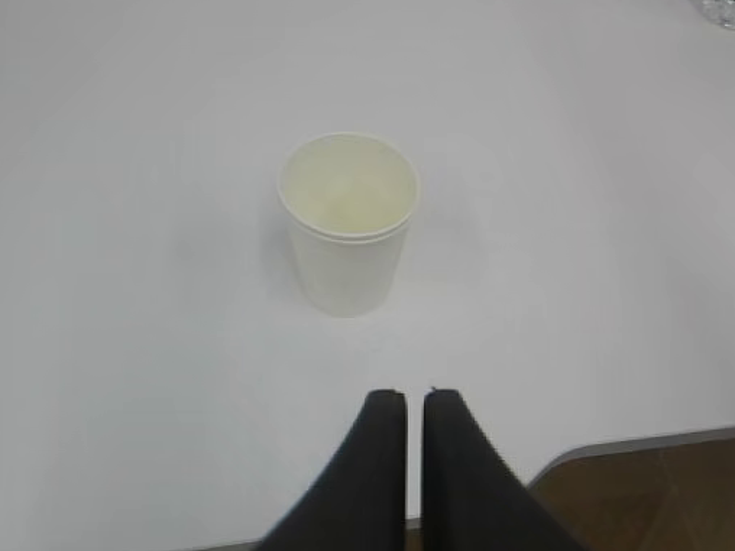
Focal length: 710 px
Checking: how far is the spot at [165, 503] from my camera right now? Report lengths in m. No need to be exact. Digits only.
0.35
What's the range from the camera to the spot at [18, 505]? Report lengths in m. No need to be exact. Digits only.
0.35
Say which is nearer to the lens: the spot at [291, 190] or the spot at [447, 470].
spot at [447, 470]
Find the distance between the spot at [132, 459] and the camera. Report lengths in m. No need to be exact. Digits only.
0.36
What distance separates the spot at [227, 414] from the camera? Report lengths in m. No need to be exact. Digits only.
0.38
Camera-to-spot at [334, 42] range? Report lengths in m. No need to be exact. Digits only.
0.56
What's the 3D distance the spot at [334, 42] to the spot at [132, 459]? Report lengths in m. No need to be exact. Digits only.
0.35
